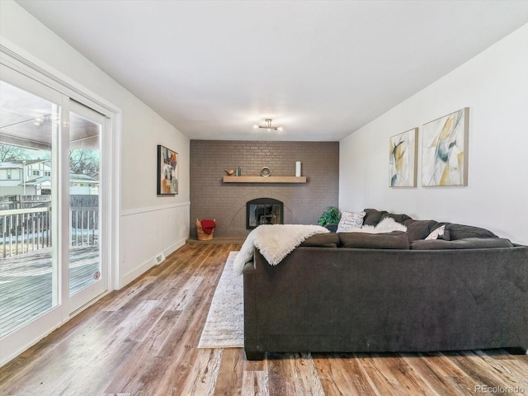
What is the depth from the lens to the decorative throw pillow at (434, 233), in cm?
221.0
